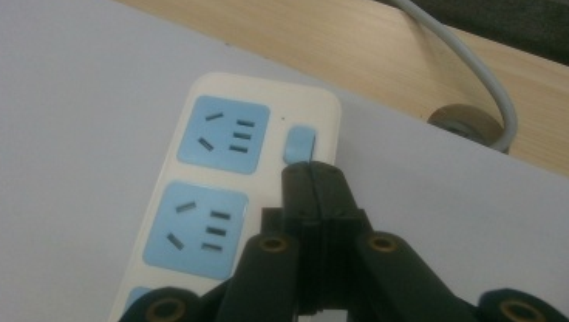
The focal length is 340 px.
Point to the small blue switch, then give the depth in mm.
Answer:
[299,144], 144 mm

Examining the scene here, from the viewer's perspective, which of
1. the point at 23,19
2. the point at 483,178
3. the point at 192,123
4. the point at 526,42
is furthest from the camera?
the point at 526,42

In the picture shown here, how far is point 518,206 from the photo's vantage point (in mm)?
167

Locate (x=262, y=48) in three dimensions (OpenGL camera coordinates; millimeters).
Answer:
(-16, 78, -234)

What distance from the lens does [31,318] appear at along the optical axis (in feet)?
0.469

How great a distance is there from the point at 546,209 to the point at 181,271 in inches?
6.85

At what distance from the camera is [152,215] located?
0.132 m

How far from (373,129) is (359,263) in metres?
0.125

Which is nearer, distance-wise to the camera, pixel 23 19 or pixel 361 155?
pixel 361 155

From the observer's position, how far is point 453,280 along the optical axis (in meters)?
0.152

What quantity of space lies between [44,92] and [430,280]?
0.218 m

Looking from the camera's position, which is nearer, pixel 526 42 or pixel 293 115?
pixel 293 115

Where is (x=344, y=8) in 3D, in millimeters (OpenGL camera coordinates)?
(44, 113, -250)

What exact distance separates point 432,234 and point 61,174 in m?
0.188

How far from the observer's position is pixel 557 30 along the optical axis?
1.099 m

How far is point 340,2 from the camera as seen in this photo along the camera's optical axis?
0.253 metres

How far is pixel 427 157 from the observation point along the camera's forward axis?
17.7 centimetres

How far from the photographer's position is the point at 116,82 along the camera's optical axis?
0.193 metres
